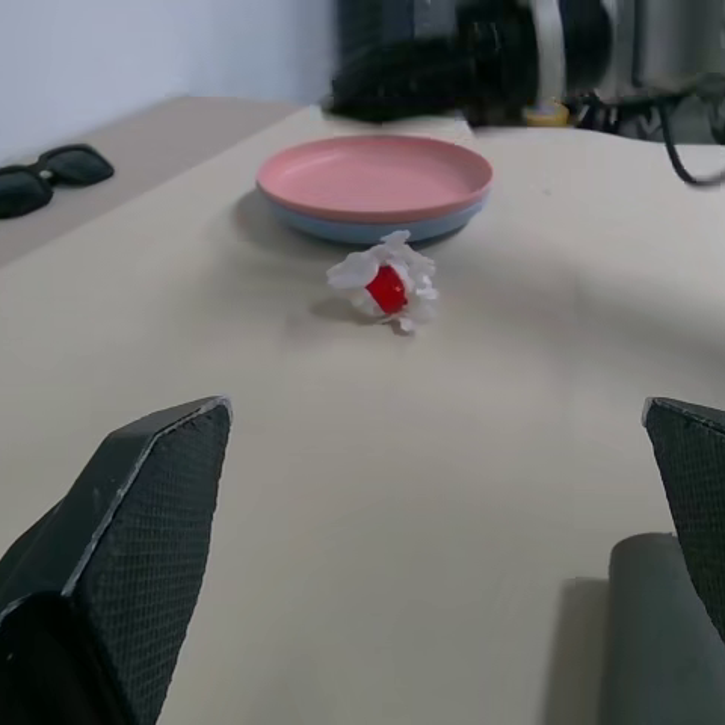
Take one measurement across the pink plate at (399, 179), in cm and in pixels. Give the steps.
Actual size ≈ 18.7 cm
Opposite edges: (257, 179), (491, 179)
Size in the image = 491 - 257 = 234 px
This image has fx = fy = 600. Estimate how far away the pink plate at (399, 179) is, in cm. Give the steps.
Depth = focal length · actual size / size in the image = 600 · 18.7 / 234 = 47.9 cm
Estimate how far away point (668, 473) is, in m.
0.094
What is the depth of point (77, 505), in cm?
6.5
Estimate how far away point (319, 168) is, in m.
0.529
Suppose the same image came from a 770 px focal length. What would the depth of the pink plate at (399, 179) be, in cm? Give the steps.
Depth = focal length · actual size / size in the image = 770 · 18.7 / 234 = 61.5 cm
